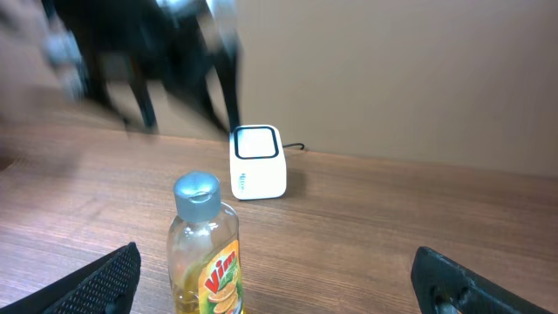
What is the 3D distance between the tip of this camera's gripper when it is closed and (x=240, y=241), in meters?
0.30

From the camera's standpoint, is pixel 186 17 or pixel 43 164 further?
pixel 43 164

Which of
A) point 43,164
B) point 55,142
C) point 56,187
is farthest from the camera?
point 55,142

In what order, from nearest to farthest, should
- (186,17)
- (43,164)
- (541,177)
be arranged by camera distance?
(186,17) → (541,177) → (43,164)

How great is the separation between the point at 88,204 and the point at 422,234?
508 mm

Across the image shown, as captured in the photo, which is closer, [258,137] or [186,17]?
[186,17]

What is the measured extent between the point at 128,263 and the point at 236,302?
175 mm

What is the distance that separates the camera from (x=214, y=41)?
0.18 m

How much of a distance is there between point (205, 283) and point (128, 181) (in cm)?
38.0

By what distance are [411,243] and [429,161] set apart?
0.915ft

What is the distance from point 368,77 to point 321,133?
0.493 ft

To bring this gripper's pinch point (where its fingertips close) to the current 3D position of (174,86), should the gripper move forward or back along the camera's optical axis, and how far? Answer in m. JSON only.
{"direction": "forward", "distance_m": 0.077}

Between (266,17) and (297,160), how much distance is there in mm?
290

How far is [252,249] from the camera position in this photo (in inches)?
14.27

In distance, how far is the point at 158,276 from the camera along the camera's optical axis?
32.2 centimetres

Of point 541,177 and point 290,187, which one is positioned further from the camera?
point 541,177

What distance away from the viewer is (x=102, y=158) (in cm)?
60.7

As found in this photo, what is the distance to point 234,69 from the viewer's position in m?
0.20

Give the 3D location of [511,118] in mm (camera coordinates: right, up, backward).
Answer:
(434, 70, -516)

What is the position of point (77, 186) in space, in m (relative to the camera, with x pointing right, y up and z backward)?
(-0.357, -0.054, -0.502)

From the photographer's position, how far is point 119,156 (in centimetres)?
61.1

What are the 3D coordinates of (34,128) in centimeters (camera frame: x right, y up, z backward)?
(-66.5, 7.6, -77.0)

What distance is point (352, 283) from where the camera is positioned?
316 millimetres

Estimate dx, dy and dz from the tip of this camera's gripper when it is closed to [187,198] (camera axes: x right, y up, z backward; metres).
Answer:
(-0.058, 0.007, -0.090)

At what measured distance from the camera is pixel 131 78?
175mm

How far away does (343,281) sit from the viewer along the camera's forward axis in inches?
12.50

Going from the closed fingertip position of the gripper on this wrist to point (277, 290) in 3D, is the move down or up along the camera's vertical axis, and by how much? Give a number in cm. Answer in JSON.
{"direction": "down", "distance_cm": 11.1}
